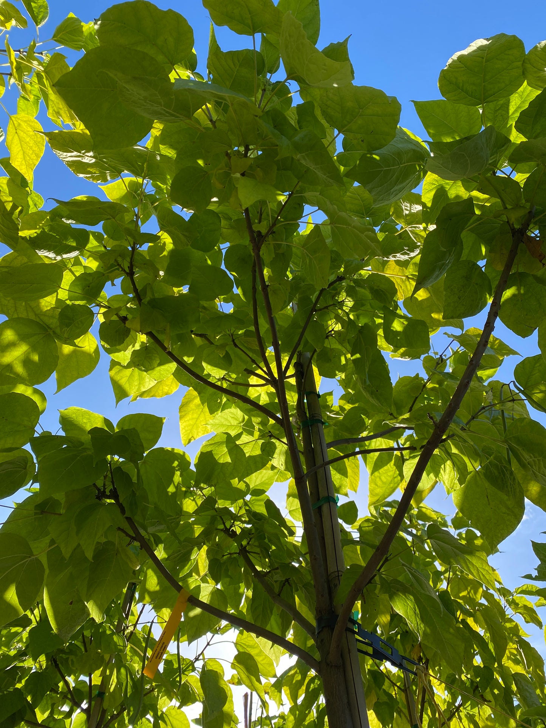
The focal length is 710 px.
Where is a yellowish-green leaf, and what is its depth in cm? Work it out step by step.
Location: (25, 143)
Edges: (21, 113), (29, 181)
Size in pixels = sqrt((29 - 21)^2 + (181 - 113)^2) = 68 px
Actual size ≈ 18.4 cm
Depth = focal length * actual size / size in pixels = 710 * 18.4 / 68 = 192.1 cm
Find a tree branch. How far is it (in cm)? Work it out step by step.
Location: (426, 447)
Edges: (328, 658), (532, 210)
Size in pixels = sqrt((532 - 328)^2 + (658 - 210)^2) = 492 px
Actual size ≈ 90.8 cm
Depth = focal length * actual size / size in pixels = 710 * 90.8 / 492 = 131.0 cm
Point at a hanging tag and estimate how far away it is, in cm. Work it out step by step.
Location: (166, 636)
Edges: (148, 677), (186, 591)
Size in pixels = sqrt((186 - 148)^2 + (677 - 591)^2) = 94 px
Actual size ≈ 20.9 cm
Depth = focal length * actual size / size in pixels = 710 * 20.9 / 94 = 157.9 cm
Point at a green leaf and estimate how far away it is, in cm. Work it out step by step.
Location: (105, 95)
Edges: (104, 48), (111, 149)
Size in pixels = sqrt((111 - 104)^2 + (149 - 48)^2) = 101 px
Actual size ≈ 17.5 cm
Depth = focal length * actual size / size in pixels = 710 * 17.5 / 101 = 123.0 cm
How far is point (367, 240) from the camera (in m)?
1.244
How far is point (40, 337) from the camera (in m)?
1.634
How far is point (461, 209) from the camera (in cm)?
132.2
